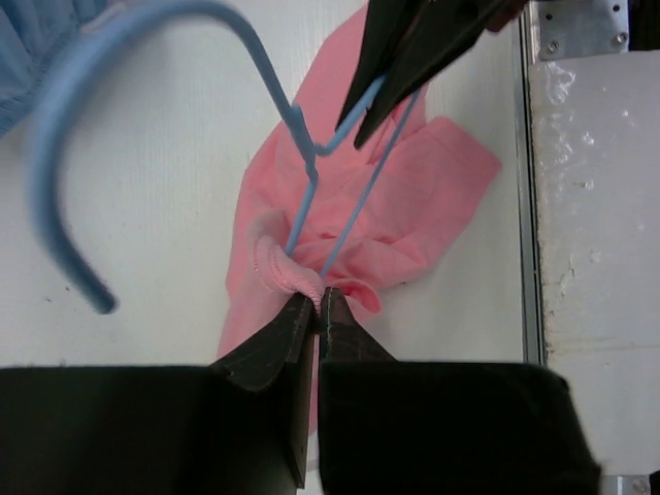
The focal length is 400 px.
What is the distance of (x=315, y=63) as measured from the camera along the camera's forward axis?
1.337 ft

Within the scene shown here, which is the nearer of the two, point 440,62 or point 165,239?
point 440,62

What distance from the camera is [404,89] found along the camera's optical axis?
17.2cm

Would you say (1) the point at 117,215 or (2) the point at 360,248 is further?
(1) the point at 117,215

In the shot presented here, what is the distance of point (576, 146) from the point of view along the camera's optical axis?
39.1 centimetres

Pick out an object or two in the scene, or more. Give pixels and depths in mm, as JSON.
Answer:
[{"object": "light-blue garment", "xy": [31, 52], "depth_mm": 341}]

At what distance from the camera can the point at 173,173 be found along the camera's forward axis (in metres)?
0.43

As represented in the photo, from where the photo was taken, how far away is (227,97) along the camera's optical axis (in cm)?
42.2

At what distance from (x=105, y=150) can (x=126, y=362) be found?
0.765ft

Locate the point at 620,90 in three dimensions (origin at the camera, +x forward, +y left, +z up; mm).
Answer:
(386, -278, 151)

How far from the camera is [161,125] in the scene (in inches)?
16.99

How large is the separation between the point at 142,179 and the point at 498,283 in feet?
1.27

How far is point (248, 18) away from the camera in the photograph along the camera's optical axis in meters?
0.42

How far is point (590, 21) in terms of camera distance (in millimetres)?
376

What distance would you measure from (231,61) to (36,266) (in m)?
0.31

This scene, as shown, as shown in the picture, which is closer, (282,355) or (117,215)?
(282,355)

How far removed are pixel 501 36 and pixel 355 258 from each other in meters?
0.26

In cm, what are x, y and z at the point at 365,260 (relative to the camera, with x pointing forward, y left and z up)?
(37.2, -3.2, -1.1)
